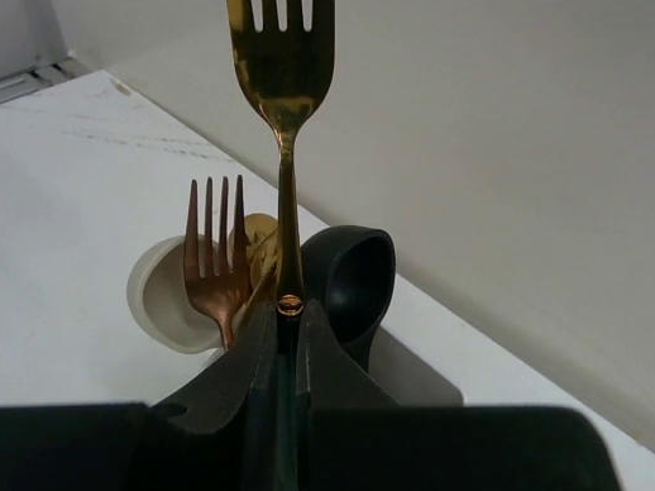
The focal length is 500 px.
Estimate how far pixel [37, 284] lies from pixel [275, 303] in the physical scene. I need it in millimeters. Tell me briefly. Best guess: 310 mm.
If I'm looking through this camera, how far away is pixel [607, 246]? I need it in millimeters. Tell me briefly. 284 mm or so.
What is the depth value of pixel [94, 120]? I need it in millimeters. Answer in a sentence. I'd say 519 mm.
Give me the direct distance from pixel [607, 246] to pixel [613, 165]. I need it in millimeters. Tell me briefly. 50 mm or so.
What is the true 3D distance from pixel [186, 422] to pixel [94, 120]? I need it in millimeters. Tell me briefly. 530 mm or so.
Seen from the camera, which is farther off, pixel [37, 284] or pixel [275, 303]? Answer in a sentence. Pixel [37, 284] is the more distant one.
